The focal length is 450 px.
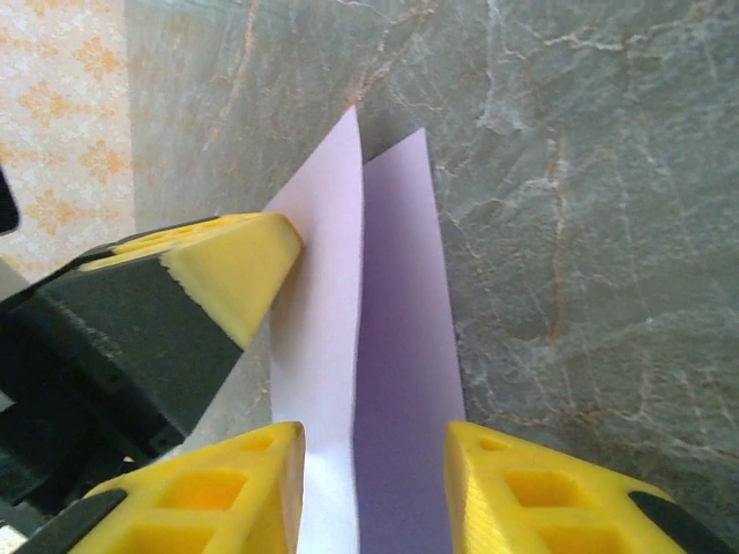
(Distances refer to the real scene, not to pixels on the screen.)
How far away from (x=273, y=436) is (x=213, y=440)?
0.901 ft

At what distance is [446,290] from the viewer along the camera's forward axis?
0.390 ft

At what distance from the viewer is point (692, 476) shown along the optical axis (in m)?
0.073

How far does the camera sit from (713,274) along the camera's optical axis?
7.0 cm

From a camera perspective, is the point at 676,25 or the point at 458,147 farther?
the point at 458,147

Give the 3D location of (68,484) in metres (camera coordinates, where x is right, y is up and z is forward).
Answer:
(-0.088, -0.061, 0.129)

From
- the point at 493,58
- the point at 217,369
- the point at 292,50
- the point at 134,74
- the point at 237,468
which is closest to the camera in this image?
the point at 237,468

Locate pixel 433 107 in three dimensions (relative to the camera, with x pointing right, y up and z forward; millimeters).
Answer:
(16, 44, 119)

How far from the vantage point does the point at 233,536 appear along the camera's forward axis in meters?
0.055

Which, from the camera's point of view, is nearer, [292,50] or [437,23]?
[437,23]

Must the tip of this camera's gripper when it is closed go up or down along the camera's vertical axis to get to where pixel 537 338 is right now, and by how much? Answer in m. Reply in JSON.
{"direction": "up", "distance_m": 0.021}

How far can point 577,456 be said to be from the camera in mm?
90

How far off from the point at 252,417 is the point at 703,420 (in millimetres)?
222

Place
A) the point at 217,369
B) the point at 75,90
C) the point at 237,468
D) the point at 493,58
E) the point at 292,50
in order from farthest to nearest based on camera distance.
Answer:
the point at 75,90 → the point at 292,50 → the point at 217,369 → the point at 493,58 → the point at 237,468

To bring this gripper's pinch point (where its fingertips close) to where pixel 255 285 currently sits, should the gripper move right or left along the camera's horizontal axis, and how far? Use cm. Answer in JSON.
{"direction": "left", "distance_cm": 3.6}

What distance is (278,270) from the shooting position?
0.141 m

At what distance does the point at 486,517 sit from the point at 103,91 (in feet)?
2.407

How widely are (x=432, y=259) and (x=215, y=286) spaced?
0.062 meters

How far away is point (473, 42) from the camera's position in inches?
4.21

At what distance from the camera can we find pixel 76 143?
60.0 cm

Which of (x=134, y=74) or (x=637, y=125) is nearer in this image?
(x=637, y=125)

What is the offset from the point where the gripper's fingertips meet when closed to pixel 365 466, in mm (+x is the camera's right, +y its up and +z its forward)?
(-3, -31, 61)

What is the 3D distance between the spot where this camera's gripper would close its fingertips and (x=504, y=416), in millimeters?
32

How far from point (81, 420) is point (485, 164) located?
135 mm

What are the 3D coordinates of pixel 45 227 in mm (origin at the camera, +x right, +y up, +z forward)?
(-426, 59, 579)

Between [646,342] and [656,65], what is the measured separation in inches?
1.85

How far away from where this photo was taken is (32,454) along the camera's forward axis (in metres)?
0.116
